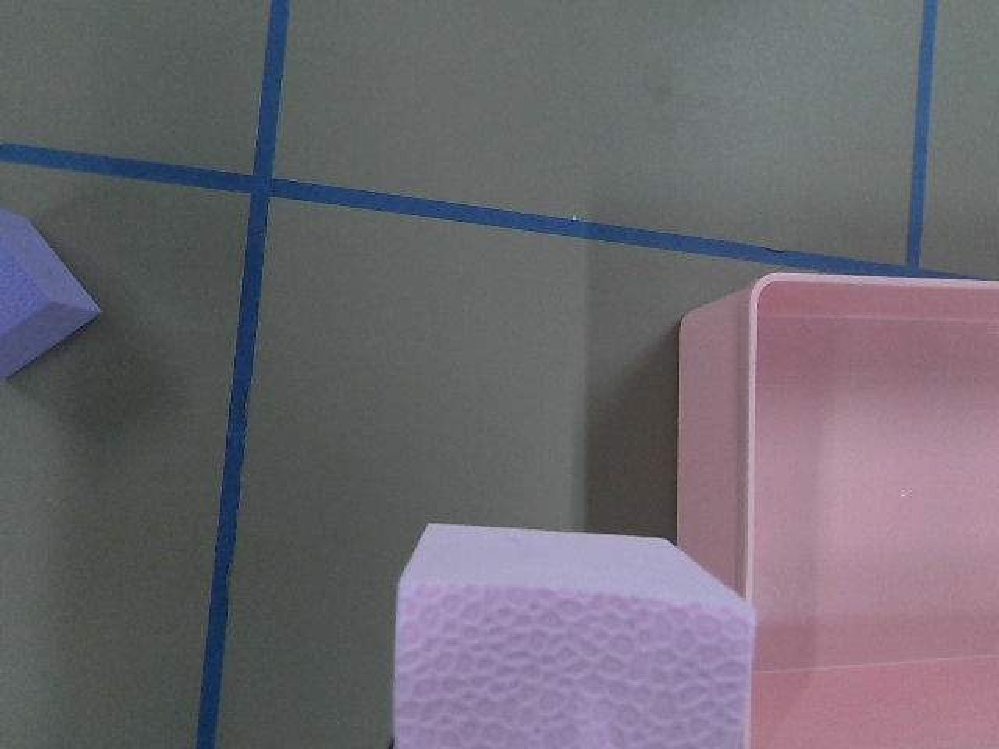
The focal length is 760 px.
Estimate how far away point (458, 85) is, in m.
0.44
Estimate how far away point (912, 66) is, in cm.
49.0
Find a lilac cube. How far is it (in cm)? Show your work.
Pixel: (542, 638)
Endpoints: (397, 636), (753, 646)
Span in the image = √((753 − 397)² + (646 − 636)²) = 356 px
Real span ≈ 5.3 cm
Depth = focal length × real span ÷ span in the image = 760 × 5.3 ÷ 356 = 11.3 cm
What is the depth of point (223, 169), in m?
0.41
